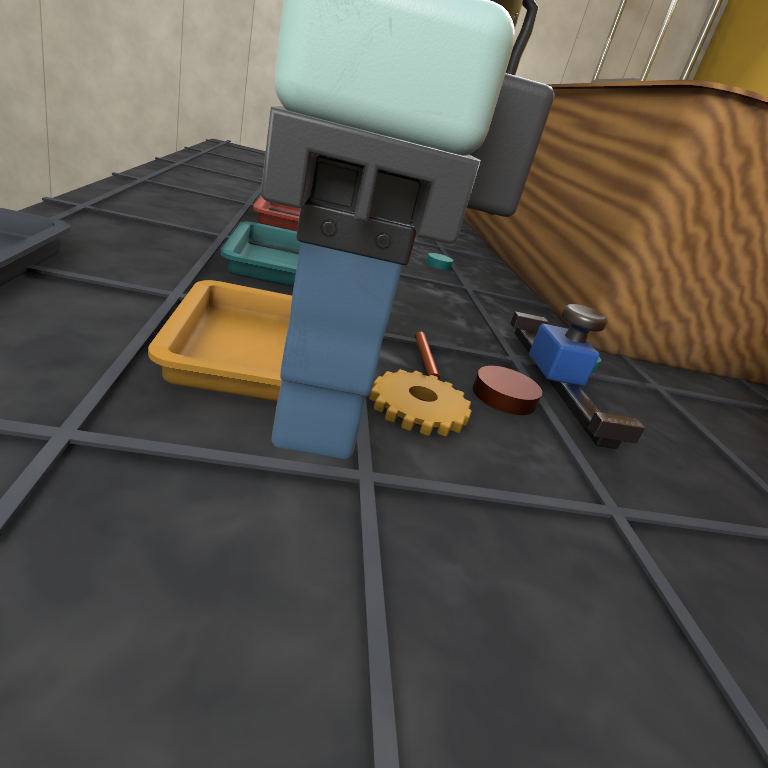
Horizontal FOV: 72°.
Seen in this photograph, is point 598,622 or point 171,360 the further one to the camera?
point 171,360

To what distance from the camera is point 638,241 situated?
20.52 inches

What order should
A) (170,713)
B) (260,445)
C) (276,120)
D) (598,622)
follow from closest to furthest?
(276,120) < (170,713) < (598,622) < (260,445)

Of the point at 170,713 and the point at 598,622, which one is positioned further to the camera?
the point at 598,622

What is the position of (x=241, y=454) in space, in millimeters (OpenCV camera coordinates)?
(-74, 37, 271)

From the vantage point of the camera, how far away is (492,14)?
0.352 ft

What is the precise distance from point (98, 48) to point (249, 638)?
2.803 metres

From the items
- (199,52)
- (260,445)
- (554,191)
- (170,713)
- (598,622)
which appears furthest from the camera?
(199,52)

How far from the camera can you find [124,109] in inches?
92.42

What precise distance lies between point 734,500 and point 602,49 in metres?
2.679

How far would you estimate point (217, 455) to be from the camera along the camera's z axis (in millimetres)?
266

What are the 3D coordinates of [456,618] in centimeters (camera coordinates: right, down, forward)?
(3.0, 9.8, 22.0)

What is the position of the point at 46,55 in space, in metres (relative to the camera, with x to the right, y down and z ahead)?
(-1.438, -1.400, 2.230)

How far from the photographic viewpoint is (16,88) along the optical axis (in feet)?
7.475

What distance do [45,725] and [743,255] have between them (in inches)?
24.90

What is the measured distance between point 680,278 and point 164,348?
49.1 cm

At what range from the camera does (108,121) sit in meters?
2.365

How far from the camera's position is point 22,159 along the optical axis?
2413 mm

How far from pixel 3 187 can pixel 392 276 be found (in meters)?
3.063

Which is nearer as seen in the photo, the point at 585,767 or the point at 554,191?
the point at 585,767

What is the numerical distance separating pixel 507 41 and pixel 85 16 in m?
2.827

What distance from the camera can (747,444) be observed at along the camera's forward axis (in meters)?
0.450

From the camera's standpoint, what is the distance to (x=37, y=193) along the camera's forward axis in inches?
97.93
